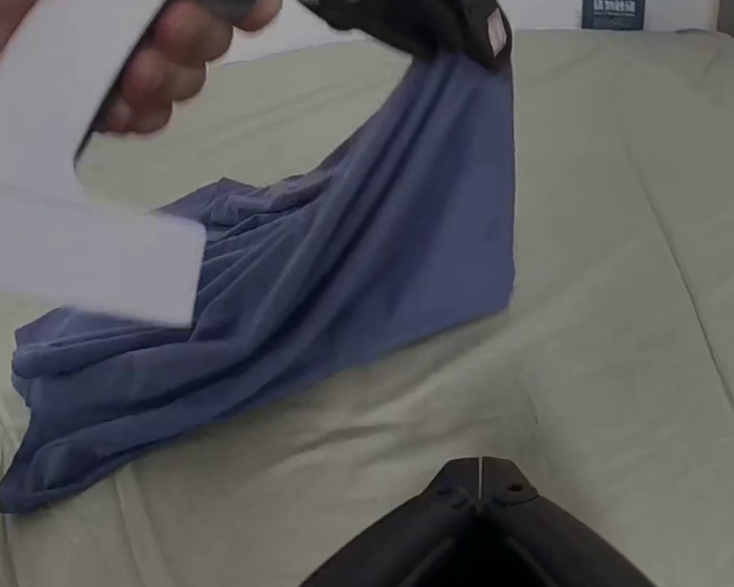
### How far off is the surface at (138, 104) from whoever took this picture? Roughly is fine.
I'd say 13 cm.

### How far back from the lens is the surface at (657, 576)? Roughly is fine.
About 16 cm from the camera.

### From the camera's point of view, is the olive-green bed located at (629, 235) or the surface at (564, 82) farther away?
The more distant is the surface at (564, 82).

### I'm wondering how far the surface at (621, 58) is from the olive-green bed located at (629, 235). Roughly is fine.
Approximately 51 cm.

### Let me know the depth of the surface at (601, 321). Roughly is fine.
28 cm from the camera.

